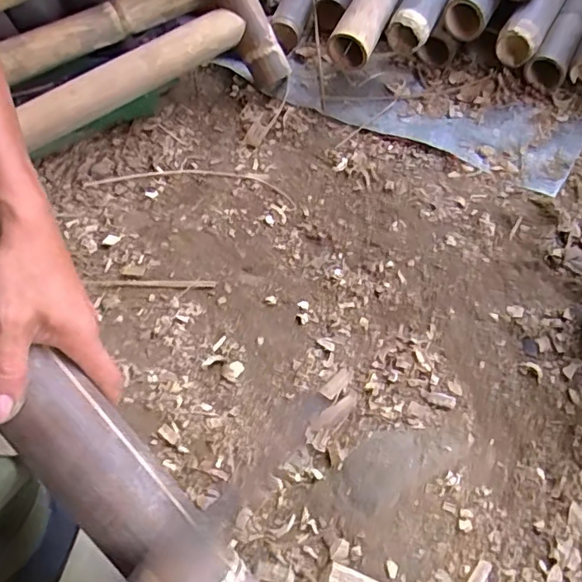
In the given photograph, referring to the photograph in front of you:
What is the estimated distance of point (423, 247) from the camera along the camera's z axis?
62.2 cm

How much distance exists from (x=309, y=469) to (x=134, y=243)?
1.185 feet

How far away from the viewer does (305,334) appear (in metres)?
0.597

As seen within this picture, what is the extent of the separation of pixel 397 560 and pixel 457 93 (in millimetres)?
624

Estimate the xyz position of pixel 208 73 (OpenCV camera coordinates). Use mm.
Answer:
(-133, -355, 846)

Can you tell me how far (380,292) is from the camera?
2.003ft

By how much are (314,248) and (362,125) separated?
0.227m

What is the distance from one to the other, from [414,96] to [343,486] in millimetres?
563

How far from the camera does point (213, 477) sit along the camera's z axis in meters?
0.522

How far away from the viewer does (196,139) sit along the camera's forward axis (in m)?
0.785

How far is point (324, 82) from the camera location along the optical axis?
0.799m

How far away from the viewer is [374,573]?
46.3 cm

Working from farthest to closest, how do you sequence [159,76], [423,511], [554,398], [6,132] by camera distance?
[159,76]
[554,398]
[423,511]
[6,132]

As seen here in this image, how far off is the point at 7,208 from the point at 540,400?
49.8 cm

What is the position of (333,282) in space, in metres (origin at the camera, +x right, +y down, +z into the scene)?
(0.051, -0.011, 0.627)

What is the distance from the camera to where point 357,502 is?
483 millimetres

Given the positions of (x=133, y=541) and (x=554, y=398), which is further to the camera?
(x=554, y=398)

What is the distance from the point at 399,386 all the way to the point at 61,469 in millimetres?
322

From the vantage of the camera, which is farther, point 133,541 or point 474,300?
point 474,300

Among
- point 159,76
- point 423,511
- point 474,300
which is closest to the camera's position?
point 423,511

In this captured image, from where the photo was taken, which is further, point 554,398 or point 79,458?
point 554,398

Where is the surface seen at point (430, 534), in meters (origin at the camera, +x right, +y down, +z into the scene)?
(0.124, 0.213, 0.475)

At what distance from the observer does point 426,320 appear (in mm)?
590
